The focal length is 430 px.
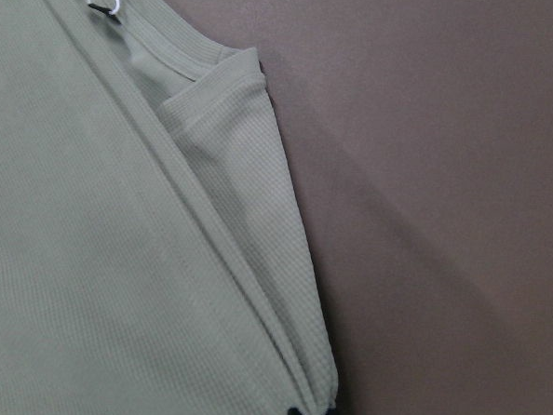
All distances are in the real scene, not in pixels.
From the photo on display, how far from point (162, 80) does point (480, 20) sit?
0.166 meters

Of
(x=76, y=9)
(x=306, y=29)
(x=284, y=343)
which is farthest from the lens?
(x=76, y=9)

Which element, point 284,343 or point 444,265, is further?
point 444,265

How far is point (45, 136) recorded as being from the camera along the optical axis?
0.794 ft

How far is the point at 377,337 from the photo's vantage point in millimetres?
193

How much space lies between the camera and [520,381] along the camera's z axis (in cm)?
17.9

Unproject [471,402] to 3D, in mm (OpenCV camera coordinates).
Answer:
(82, 82, 181)

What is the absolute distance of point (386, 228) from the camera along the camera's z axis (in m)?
0.200

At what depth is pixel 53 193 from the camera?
9.20 inches

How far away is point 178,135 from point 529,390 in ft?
0.649

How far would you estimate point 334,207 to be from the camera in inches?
8.12

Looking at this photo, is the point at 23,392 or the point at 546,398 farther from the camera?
the point at 23,392

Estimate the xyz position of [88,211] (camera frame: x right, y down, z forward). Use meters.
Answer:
(-0.098, 0.002, 0.226)

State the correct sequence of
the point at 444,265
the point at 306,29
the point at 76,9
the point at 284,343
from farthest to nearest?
the point at 76,9
the point at 306,29
the point at 444,265
the point at 284,343

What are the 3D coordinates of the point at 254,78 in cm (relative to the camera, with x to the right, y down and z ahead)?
(-1.1, -6.7, 22.1)

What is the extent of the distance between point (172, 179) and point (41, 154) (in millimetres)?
85

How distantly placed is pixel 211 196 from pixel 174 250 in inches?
1.26

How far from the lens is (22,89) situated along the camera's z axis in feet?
0.821

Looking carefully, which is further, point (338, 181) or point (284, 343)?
point (338, 181)

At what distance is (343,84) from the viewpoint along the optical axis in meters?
0.216

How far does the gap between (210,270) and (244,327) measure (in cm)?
3.1

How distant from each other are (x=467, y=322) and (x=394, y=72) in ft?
0.401

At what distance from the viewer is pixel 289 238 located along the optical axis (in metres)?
0.195
